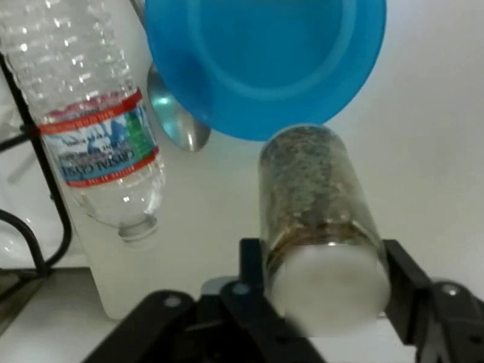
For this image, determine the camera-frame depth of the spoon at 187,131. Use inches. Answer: Roughly 10.9 in.
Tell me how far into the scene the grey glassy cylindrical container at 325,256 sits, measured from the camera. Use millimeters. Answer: Roughly 131 mm.
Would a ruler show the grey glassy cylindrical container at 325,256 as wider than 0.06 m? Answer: No.
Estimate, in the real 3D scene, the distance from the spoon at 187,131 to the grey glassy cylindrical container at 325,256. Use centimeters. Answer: Roughly 16.9 cm.
